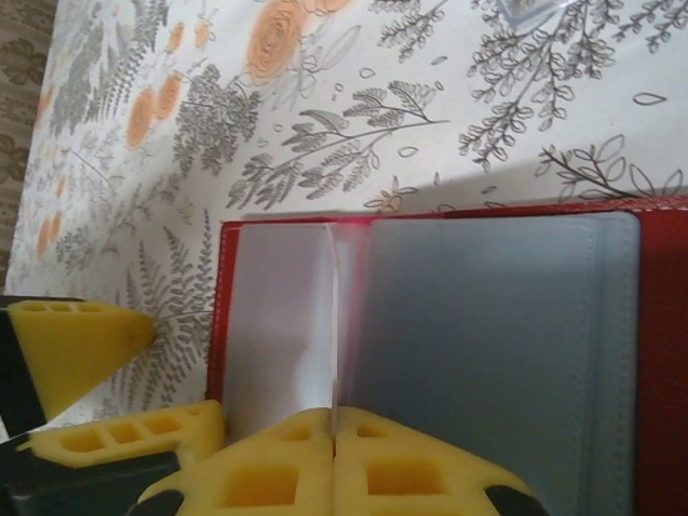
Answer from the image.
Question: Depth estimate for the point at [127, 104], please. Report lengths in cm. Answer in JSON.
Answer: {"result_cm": 33.4}

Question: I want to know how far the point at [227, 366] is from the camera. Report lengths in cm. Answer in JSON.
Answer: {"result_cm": 17.9}

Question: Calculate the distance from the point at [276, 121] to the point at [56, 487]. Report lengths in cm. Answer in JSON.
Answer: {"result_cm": 14.2}

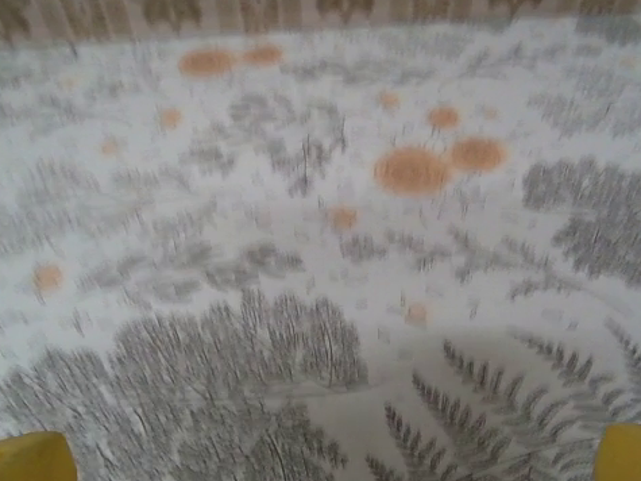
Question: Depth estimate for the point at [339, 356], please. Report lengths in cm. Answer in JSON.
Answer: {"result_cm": 21.8}

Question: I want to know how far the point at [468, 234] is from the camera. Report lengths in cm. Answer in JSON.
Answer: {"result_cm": 26.0}

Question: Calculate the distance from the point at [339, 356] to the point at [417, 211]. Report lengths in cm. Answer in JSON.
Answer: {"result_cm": 9.3}

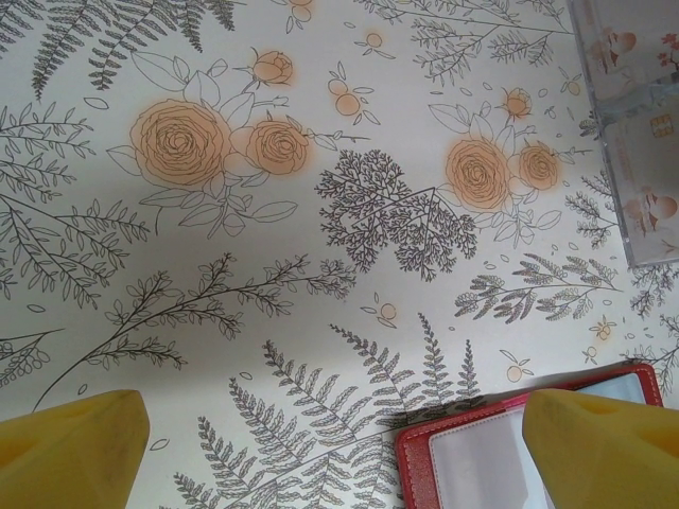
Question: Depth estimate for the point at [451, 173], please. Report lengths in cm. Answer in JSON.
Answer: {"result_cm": 21.4}

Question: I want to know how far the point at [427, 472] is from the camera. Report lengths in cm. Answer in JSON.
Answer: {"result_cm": 17.4}

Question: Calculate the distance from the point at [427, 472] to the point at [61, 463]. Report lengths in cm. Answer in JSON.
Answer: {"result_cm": 15.0}

